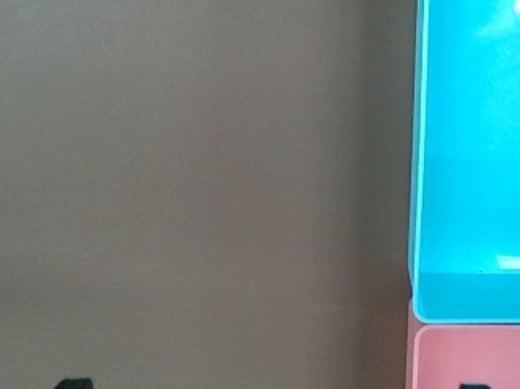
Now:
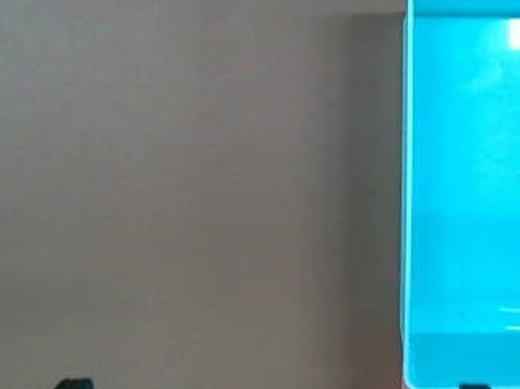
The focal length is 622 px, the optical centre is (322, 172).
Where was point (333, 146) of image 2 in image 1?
[347, 90]
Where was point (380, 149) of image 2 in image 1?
[392, 94]
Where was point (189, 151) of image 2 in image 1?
[207, 92]
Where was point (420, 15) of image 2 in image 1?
out of view
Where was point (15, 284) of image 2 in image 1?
[36, 220]
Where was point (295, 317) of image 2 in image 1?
[307, 256]
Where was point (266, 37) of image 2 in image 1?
out of view
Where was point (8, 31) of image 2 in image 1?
out of view
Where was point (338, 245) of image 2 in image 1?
[350, 187]
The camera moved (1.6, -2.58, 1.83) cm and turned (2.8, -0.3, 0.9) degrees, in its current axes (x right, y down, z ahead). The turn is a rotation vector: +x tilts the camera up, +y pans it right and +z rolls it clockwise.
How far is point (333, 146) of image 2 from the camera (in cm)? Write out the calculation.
Same point in image 1: (347, 90)
Lens distortion: small
Without the rotation = (347, 90) rotated by (-2.8, 0.3, -0.9) degrees = (349, 120)
Disparity in y = 120 - 146 = -26 px
Pixels from centre = 120 - 172 = -52 px
Depth = (focal length × move down - pixels from centre × move ahead) / disparity = (622 × (-2.58) - (-52) × 1.83) / (-26) = (-1604.76 - (-95.16)) / (-26) = -1509.6 / (-26) = 58.1 cm
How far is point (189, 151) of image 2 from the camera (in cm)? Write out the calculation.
Same point in image 1: (207, 92)
Lens distortion: small
Without the rotation = (207, 92) rotated by (-2.8, 0.3, -0.9) degrees = (210, 125)
Disparity in y = 125 - 151 = -26 px
Pixels from centre = 125 - 172 = -47 px
Depth = (focal length × move down - pixels from centre × move ahead) / disparity = (622 × (-2.58) - (-47) × 1.83) / (-26) = (-1604.76 - (-86.01)) / (-26) = -1518.75 / (-26) = 58.4 cm
